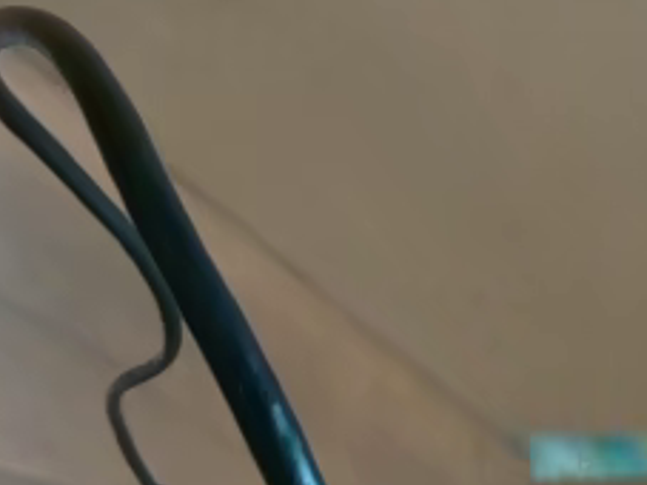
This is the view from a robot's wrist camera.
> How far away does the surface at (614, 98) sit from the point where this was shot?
about 57.8 cm
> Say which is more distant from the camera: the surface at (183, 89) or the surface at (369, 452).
the surface at (369, 452)
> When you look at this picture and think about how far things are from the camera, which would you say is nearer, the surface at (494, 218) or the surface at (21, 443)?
the surface at (21, 443)
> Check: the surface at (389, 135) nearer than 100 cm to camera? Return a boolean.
true
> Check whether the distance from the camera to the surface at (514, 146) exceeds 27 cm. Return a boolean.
true
